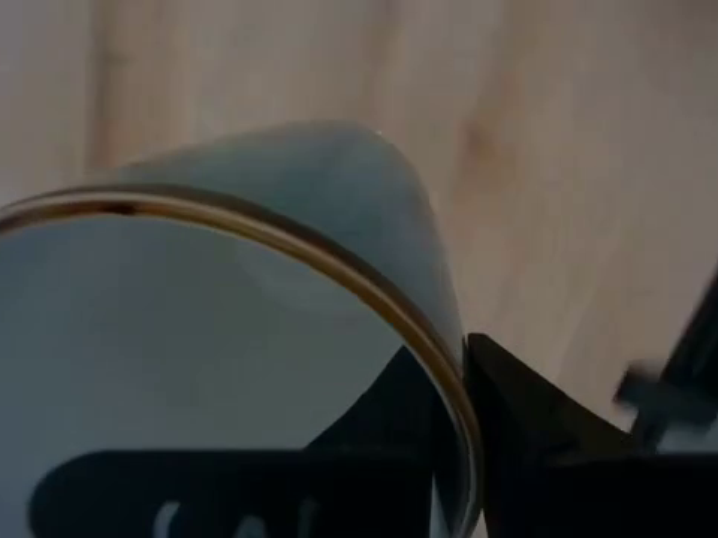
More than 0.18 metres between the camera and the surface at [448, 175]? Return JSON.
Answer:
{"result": true}
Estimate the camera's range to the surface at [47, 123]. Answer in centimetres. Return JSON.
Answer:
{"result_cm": 26.4}
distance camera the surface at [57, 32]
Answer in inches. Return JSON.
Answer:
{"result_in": 9.8}
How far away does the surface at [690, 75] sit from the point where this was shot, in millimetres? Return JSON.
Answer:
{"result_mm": 216}
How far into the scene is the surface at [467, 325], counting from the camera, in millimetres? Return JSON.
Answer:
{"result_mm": 277}
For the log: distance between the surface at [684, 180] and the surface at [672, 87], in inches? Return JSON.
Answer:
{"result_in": 1.9}
